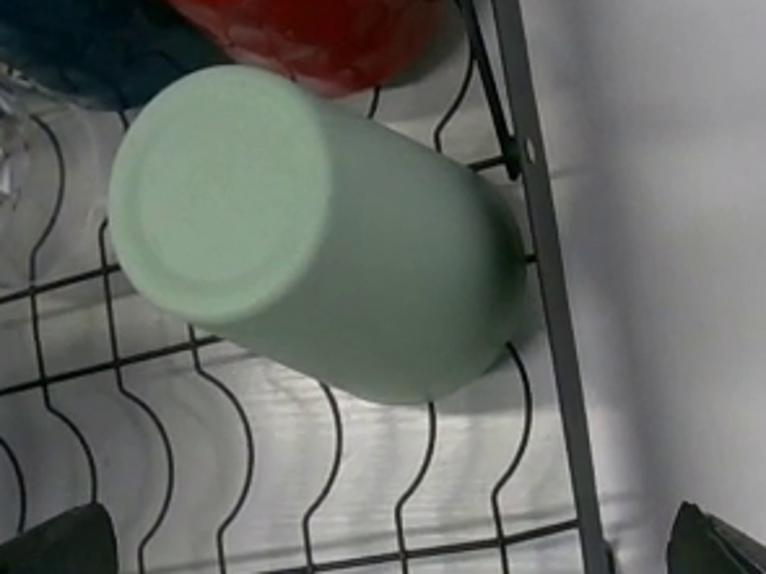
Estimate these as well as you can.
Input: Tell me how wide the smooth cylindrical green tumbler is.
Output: Roughly 6.3 centimeters.
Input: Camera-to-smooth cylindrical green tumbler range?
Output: Roughly 22.8 centimeters.
